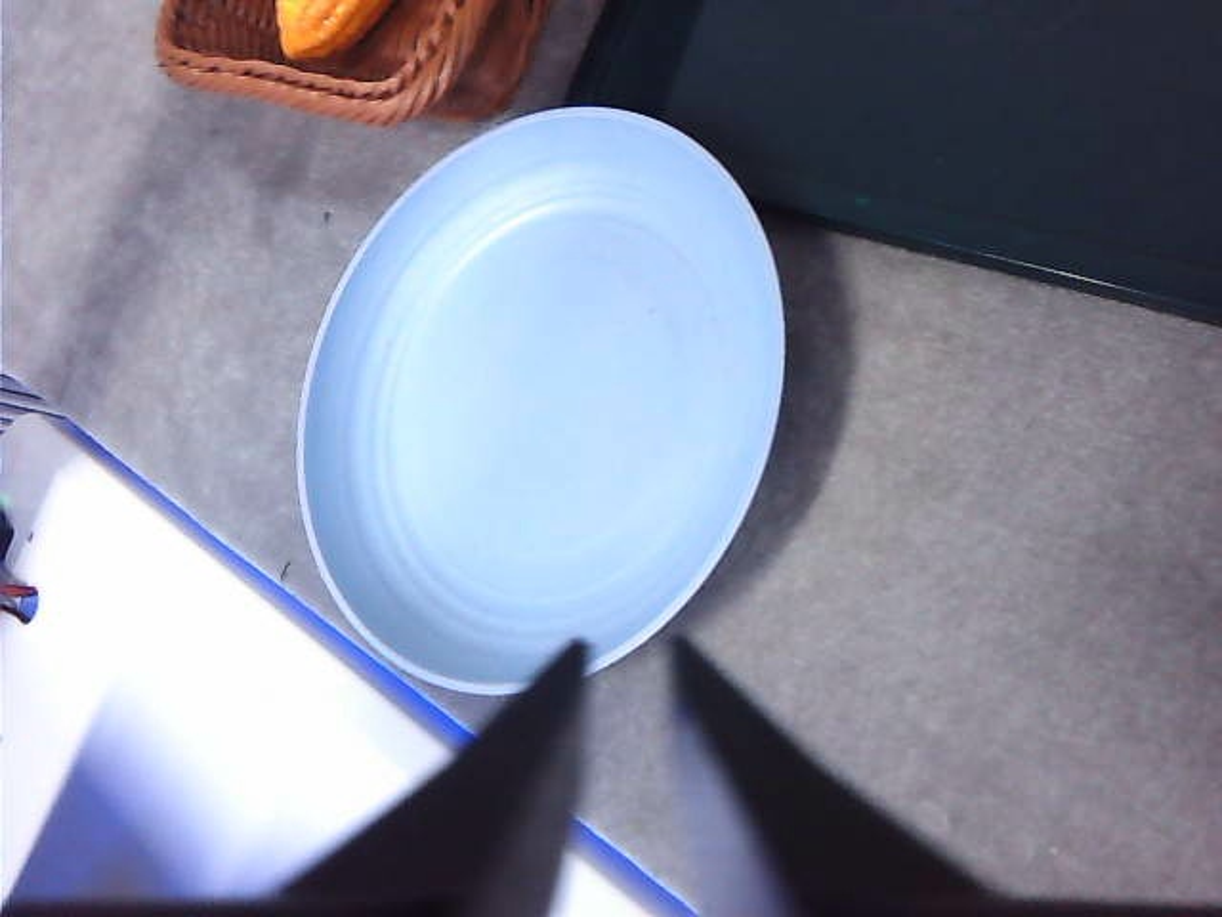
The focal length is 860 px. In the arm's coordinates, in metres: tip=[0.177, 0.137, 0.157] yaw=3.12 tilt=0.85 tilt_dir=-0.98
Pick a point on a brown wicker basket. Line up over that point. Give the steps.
Brown wicker basket: at (447, 58)
Where the gripper would land: (893, 689)
Gap right in the image ≈ -0.107 m
Gap up in the image ≈ 0.196 m
Image right, in the arm's axes = (cos(yaw), sin(yaw)) = (cos(3.12), sin(3.12)) = (-1.000, 0.022)
Image up, in the arm's axes = (-sin(yaw), cos(yaw)) = (-0.022, -1.000)
Move = gap right * image right + gap up * image up = -0.107 * (-1.000, 0.022) + 0.196 * (-0.022, -1.000) = (0.103, -0.198) m
New position = tip + move = (0.177, 0.137) + (0.103, -0.198) = (0.280, -0.061) m
Distance to move = sqrt(0.103^2 + (-0.198)^2) = 0.223 m
Already lined up (within 0.02 m)? 0.223 >= 0.02, so no
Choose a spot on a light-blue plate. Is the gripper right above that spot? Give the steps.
Light-blue plate: at (541, 402)
Where the gripper would land: (893, 689)
Gap right in the image ≈ -0.113 m
Gap up in the image ≈ 0.099 m
Image right, in the arm's axes = (cos(yaw), sin(yaw)) = (cos(3.12), sin(3.12)) = (-1.000, 0.022)
Image up, in the arm's axes = (-sin(yaw), cos(yaw)) = (-0.022, -1.000)
Move = gap right * image right + gap up * image up = -0.113 * (-1.000, 0.022) + 0.099 * (-0.022, -1.000) = (0.111, -0.101) m
New position = tip + move = (0.177, 0.137) + (0.111, -0.101) = (0.288, 0.036) m
Distance to move = sqrt(0.111^2 + (-0.101)^2) = 0.150 m
Lined up (within 0.02 m)? 0.150 >= 0.02, so no
